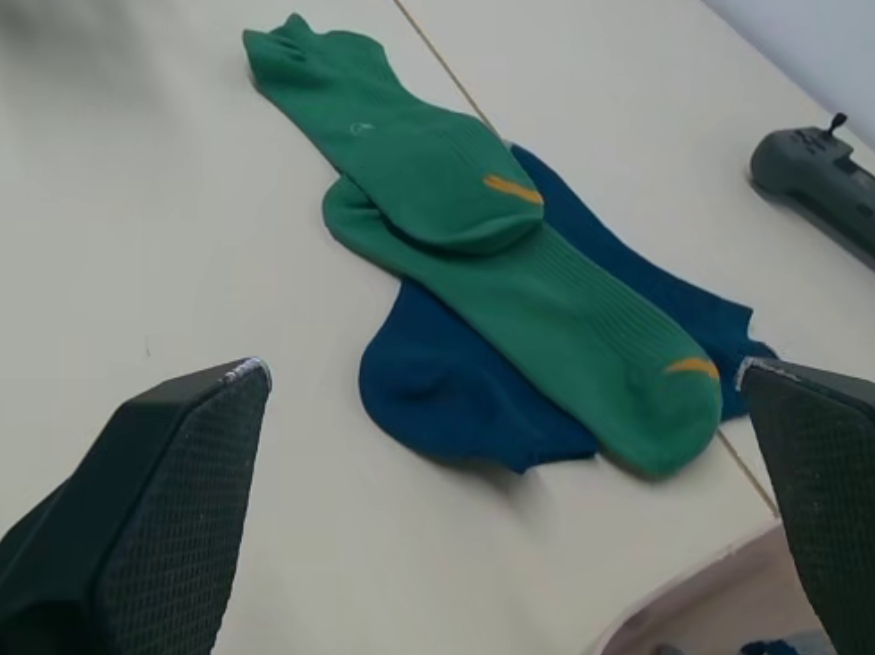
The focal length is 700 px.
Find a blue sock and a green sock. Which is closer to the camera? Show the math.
Blue sock: pixel (441, 392), depth ≈ 27.4 cm
Green sock: pixel (596, 348), depth ≈ 31.7 cm
Comparison: 27.4 < 31.7
Closer: blue sock
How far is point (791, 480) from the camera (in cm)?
9.1
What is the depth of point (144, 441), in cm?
6.9
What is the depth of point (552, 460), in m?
0.277
